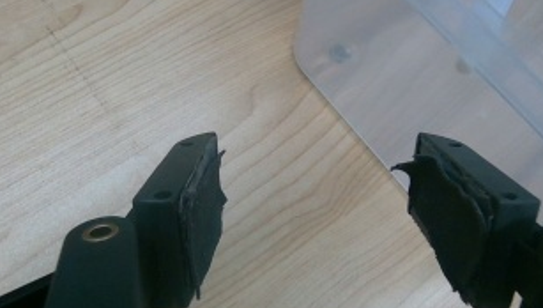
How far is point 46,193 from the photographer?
18.1 cm

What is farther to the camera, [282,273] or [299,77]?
[299,77]

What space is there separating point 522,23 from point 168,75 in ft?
0.770

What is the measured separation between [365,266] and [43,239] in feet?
0.487

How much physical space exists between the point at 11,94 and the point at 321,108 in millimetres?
158

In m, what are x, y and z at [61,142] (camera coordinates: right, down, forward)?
(-0.102, -0.005, 0.191)

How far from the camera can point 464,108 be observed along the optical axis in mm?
136

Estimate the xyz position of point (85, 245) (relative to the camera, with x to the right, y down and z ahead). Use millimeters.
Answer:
(-33, 16, 69)

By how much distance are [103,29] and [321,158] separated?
139mm

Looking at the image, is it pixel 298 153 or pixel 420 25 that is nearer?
pixel 420 25

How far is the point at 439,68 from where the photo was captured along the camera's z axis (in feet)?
0.446

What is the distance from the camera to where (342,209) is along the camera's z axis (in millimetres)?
192

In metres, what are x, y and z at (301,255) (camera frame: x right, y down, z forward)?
(0.015, 0.049, 0.182)

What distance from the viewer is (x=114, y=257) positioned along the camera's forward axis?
6.6 cm

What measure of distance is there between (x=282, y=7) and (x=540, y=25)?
179mm

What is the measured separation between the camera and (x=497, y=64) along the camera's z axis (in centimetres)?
11.3

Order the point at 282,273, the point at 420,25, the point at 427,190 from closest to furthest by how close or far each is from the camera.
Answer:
1. the point at 427,190
2. the point at 420,25
3. the point at 282,273

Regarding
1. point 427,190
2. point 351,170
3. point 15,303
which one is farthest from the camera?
point 351,170

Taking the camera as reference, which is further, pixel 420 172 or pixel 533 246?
pixel 420 172

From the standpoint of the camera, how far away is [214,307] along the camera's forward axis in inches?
6.67

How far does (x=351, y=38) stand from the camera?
6.67 inches

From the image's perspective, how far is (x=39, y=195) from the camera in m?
0.181

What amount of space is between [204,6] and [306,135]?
0.327 feet
